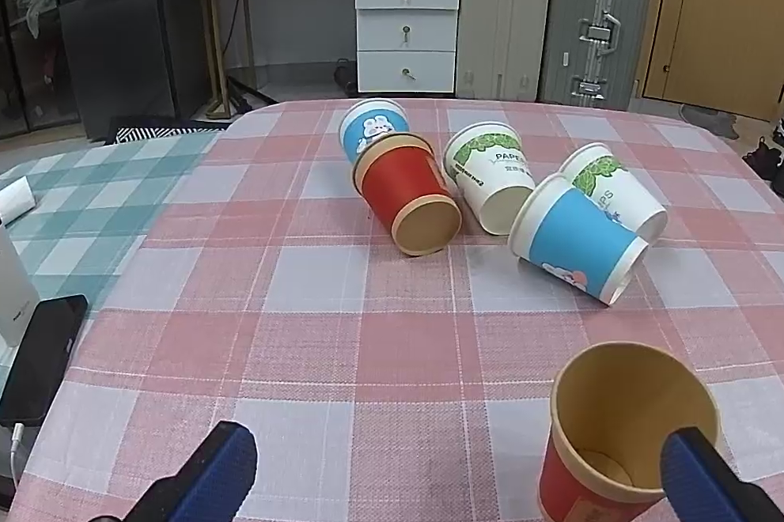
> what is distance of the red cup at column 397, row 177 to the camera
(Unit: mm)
372 mm from the camera.
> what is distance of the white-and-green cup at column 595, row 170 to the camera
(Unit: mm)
388 mm from the camera.
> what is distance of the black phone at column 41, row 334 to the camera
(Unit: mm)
392 mm from the camera.
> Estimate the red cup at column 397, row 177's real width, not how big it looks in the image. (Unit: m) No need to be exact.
I'd estimate 0.06 m.
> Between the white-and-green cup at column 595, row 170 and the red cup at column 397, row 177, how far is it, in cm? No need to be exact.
About 16 cm apart.
